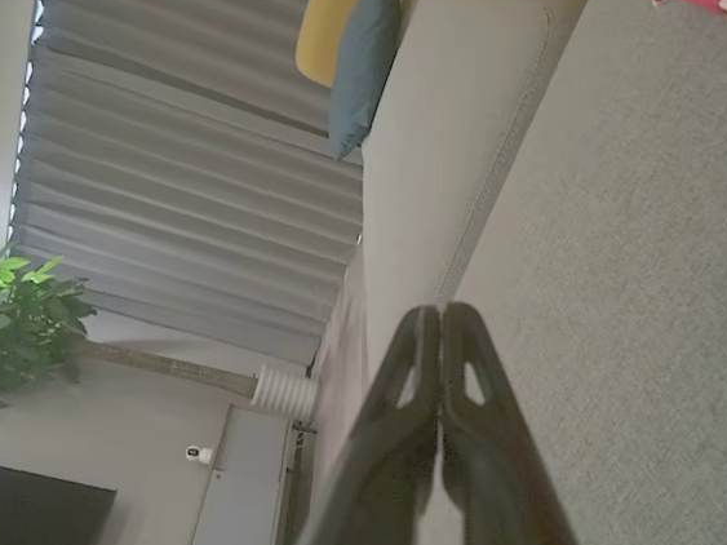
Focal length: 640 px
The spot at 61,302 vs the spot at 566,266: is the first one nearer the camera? Nope
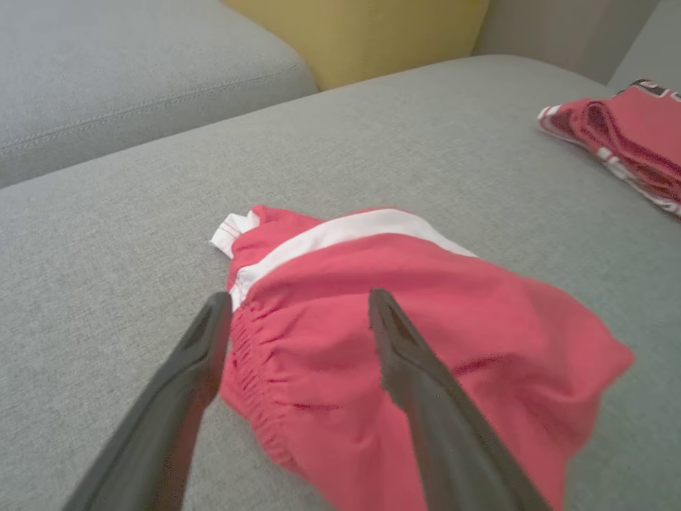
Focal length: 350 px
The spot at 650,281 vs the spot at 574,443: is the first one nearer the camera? Nope
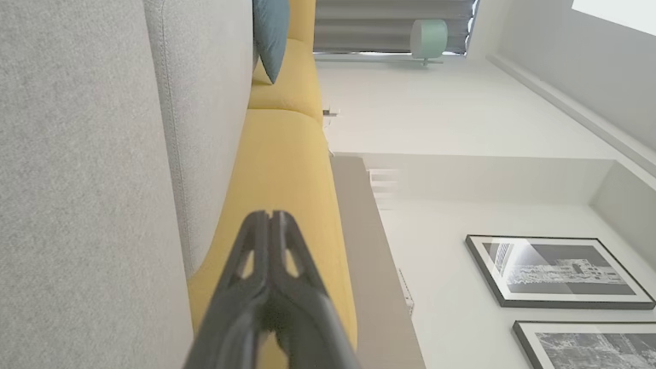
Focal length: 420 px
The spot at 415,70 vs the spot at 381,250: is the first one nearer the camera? Nope
